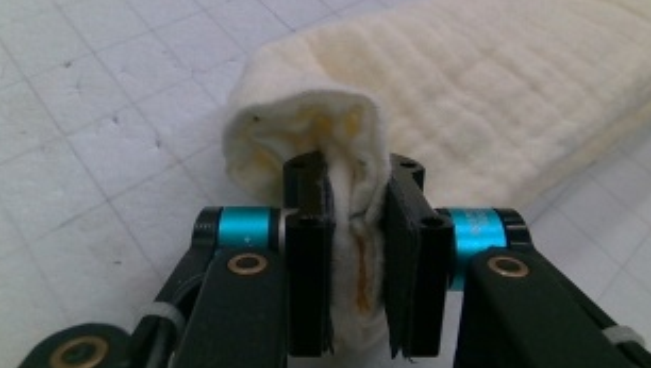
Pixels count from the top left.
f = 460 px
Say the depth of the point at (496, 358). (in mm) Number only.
62
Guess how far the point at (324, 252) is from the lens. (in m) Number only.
0.075
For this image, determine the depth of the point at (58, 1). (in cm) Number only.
14.5
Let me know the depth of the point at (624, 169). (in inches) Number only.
6.0
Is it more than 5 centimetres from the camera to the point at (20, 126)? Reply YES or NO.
YES
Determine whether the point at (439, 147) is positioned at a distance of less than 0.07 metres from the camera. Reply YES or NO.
NO
